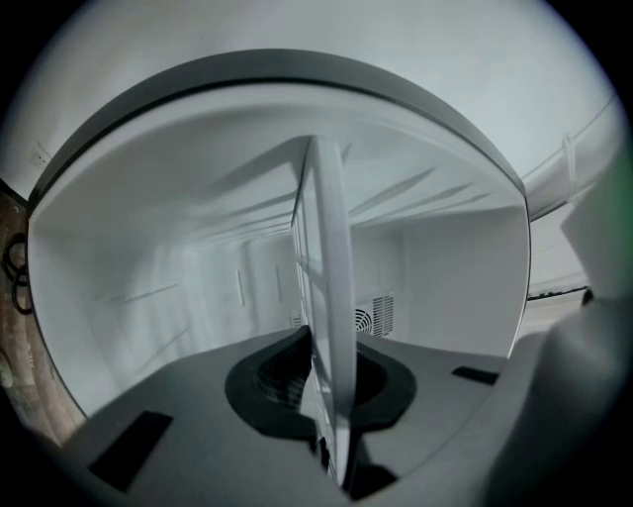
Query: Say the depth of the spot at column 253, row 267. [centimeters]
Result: 22.2 cm.
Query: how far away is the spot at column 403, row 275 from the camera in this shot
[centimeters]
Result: 26.6 cm.
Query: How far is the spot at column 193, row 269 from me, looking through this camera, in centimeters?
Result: 20.0 cm.
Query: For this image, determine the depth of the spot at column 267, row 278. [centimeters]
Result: 22.7 cm.
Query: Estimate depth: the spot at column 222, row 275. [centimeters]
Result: 21.4 cm.
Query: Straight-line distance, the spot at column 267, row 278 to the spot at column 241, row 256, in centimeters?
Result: 5.3 cm.
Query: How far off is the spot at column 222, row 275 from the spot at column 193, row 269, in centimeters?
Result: 5.1 cm.
